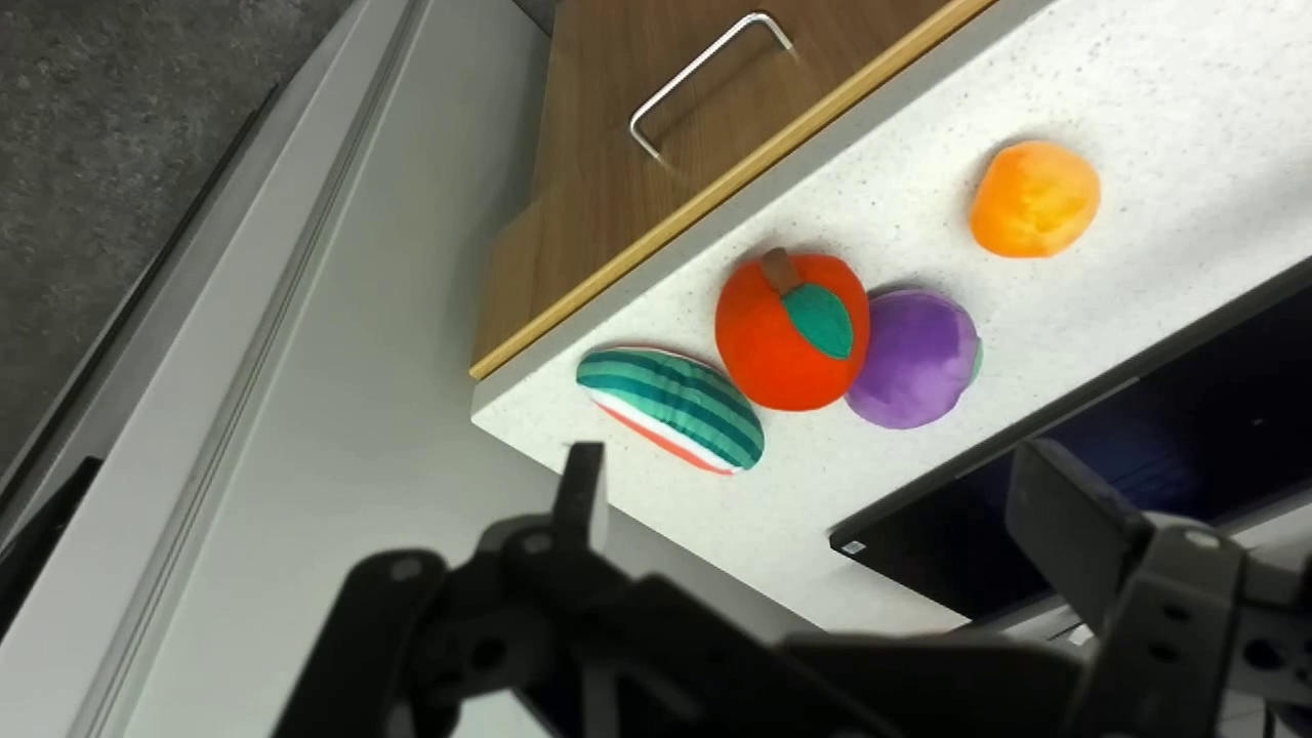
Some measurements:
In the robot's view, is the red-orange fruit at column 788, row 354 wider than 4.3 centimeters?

Yes

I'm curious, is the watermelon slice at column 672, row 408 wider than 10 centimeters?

No

